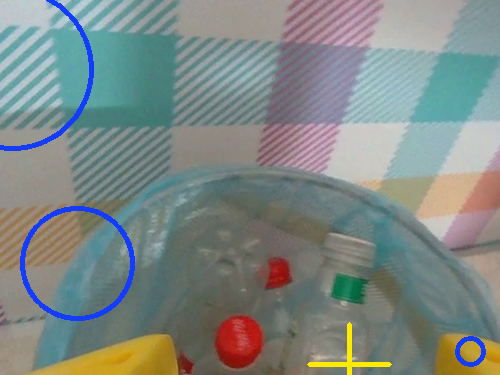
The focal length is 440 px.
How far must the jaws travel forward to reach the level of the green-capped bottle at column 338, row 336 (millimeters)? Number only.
172
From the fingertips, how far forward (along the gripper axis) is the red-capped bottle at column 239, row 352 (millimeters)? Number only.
130
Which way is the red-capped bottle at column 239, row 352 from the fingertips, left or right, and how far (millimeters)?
left: 39
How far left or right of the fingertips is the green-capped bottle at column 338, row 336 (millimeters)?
right: 25
